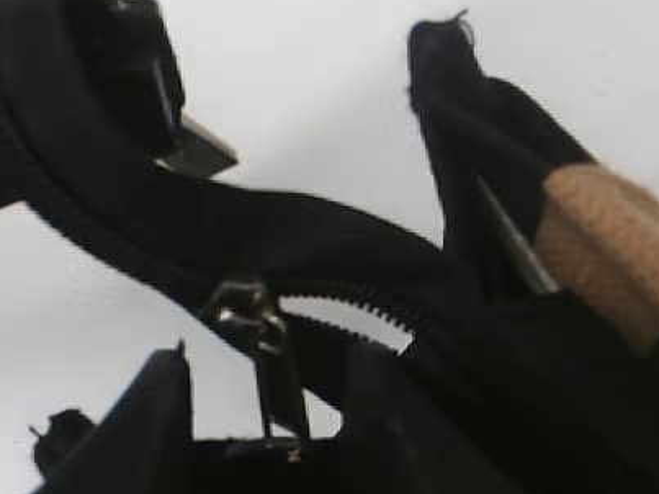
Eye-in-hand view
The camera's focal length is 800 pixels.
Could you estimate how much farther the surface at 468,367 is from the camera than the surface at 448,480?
approximately 3.1 centimetres
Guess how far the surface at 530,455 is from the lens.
approximately 11.2 centimetres
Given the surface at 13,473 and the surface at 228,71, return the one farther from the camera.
the surface at 228,71
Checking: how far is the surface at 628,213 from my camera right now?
approximately 11.9 centimetres
